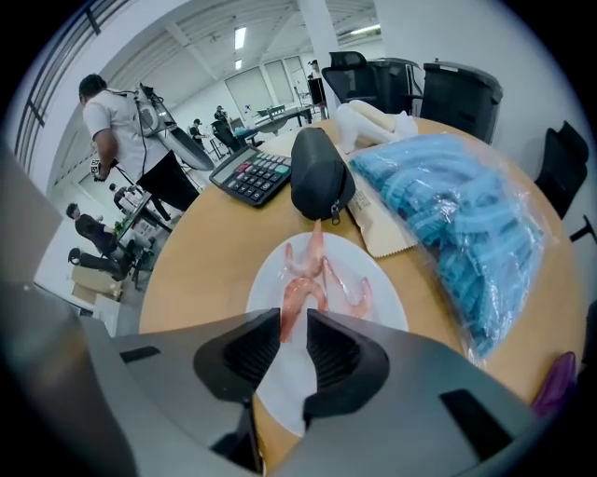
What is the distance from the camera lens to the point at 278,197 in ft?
0.670

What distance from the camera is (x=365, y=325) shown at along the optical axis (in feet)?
0.241

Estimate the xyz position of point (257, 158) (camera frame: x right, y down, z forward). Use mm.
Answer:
(-73, -156, 247)

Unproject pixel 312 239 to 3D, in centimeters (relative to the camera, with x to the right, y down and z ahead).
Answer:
(1.6, 0.1, 13.0)

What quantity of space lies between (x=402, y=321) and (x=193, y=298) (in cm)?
22.5

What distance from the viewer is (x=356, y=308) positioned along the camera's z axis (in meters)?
0.095

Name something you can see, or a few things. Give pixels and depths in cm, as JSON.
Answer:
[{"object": "black pouch", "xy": [317, 176], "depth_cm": 10.8}, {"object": "calculator", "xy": [249, 174], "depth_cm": 22.6}]

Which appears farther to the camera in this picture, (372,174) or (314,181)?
(372,174)

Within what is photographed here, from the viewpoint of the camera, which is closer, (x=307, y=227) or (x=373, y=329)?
(x=373, y=329)

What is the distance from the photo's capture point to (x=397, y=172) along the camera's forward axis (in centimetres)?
11.7

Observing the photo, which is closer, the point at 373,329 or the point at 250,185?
the point at 373,329

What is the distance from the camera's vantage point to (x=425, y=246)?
100 millimetres

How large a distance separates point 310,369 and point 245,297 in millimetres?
91

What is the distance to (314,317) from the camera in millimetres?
91

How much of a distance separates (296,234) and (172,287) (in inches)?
8.54

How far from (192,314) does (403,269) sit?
240 mm

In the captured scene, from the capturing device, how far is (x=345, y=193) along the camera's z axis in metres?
0.108

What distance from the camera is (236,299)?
139mm
